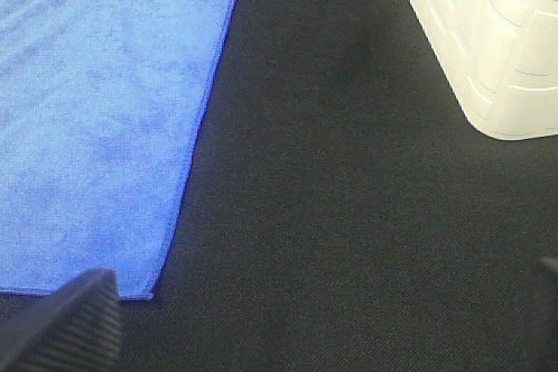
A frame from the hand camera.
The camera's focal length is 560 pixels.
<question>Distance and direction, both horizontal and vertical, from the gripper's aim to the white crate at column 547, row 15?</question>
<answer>I'd say 5.4 inches right and 1.3 inches up.</answer>
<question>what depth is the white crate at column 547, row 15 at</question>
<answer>About 13.0 inches from the camera.</answer>
